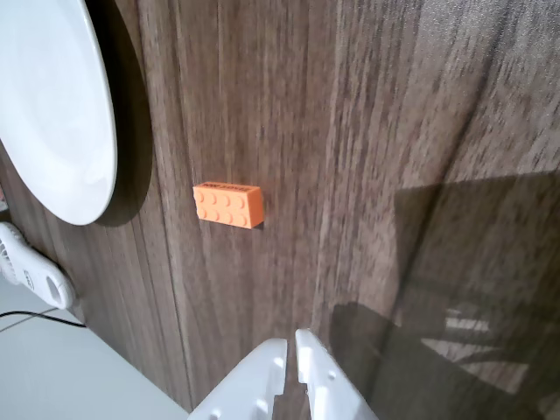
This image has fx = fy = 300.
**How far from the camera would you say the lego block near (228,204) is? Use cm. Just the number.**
14.1

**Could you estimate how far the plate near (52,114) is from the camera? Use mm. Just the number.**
234

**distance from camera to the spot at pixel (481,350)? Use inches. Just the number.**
4.2

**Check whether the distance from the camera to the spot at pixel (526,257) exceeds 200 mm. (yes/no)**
no

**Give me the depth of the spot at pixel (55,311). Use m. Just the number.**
0.455

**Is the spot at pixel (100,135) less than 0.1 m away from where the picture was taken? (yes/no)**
no

